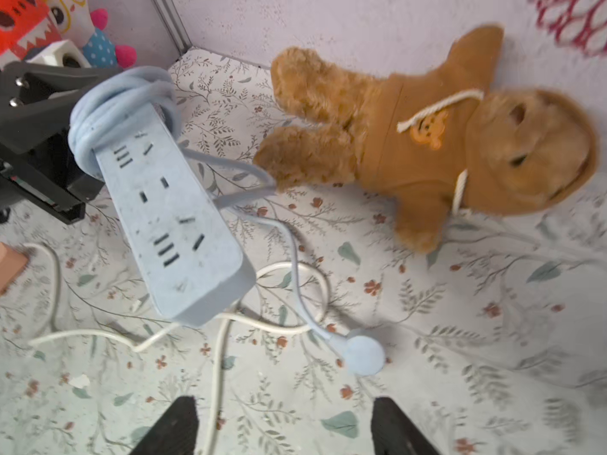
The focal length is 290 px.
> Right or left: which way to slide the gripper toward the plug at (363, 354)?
Right.
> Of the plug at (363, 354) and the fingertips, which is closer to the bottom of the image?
The fingertips.
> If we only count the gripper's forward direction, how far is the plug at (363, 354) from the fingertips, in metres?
About 0.134 metres.
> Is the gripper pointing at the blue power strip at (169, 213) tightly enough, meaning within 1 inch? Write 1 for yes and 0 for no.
0
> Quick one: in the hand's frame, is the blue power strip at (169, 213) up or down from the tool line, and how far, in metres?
0.041 metres up.
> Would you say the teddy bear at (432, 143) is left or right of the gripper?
Right.
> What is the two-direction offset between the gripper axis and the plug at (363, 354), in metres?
0.071 metres right; 0.108 metres down.
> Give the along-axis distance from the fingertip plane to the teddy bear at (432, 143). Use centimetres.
About 23.1 centimetres.
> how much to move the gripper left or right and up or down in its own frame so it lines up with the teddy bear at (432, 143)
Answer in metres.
0.141 metres right; 0.051 metres up.
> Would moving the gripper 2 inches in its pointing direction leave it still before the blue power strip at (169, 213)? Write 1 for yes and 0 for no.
1
